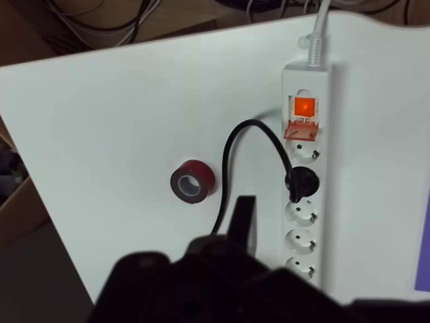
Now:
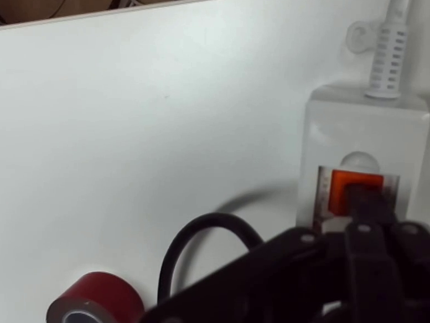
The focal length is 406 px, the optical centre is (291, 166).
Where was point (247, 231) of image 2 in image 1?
[262, 128]
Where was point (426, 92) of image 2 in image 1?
[335, 62]
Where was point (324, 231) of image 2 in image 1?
[292, 122]
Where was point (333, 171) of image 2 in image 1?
[295, 97]
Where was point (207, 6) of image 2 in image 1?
[239, 30]
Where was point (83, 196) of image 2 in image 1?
[183, 121]
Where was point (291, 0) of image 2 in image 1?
[275, 26]
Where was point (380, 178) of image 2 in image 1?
[312, 99]
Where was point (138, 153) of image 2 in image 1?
[210, 98]
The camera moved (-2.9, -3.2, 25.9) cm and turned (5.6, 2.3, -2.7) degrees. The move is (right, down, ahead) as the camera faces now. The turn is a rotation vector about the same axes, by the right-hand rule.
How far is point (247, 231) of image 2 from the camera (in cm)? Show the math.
Match in image 1: (262, 128)
Lens distortion: small
With the camera's turn undone = (262, 128) rotated by (-5.6, -2.3, 2.7) degrees = (247, 166)
Parallax in y = 166 − 231 = -65 px
Pixels from centre = 166 − 166 = 0 px
Depth = (focal length × move down − pixels from centre × move ahead) ÷ parallax = (406 × (-3.2) − 0 × 25.9) ÷ (-65) = (-1299.2 − 0) ÷ (-65) = -1299.2 ÷ (-65) = 20.0 cm
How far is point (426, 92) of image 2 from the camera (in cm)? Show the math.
Match in image 1: (335, 62)
Lens distortion: small
With the camera's turn undone = (335, 62) rotated by (-5.6, -2.3, 2.7) degrees = (322, 105)
Parallax in x = 322 − 426 = -104 px
Pixels from centre = 322 − 291 = 31 px
Depth = (focal length × move right − pixels from centre × move ahead) ÷ parallax = (406 × (-2.9) − 31 × 25.9) ÷ (-104) = (-1177.4 − 802.9) ÷ (-104) = -1980.3 ÷ (-104) = 19.0 cm
